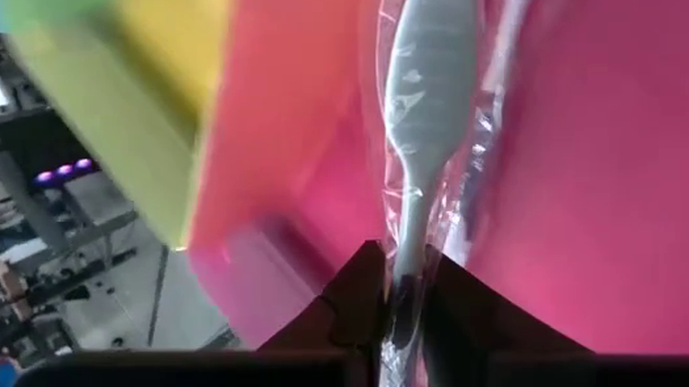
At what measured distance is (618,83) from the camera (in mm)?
119

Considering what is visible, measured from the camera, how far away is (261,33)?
131 mm

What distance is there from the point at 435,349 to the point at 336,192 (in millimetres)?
151

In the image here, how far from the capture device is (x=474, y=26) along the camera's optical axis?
7.2 cm

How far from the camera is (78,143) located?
2.833 metres

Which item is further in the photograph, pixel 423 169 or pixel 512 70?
pixel 512 70

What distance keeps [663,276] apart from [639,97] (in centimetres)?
6.0

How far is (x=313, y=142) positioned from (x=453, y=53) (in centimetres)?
14.5

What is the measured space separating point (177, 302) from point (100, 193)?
93.4 centimetres

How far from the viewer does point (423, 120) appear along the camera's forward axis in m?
0.075

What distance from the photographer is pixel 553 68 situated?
0.425ft

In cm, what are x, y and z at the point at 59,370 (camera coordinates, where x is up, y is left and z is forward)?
(-1.4, 2.3, 3.6)

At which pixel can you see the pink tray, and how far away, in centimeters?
(652, 146), 12.0 centimeters

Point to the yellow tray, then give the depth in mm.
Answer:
(155, 68), 292 mm

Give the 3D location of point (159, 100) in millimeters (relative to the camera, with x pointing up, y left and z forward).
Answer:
(62, 122, 287)

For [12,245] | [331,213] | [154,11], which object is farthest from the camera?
[12,245]

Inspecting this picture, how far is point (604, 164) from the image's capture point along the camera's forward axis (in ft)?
0.430

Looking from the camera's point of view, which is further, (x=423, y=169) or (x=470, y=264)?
(x=470, y=264)

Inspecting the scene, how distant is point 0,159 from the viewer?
265.5cm

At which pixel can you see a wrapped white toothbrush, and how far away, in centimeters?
(425, 81), 7.4 centimeters
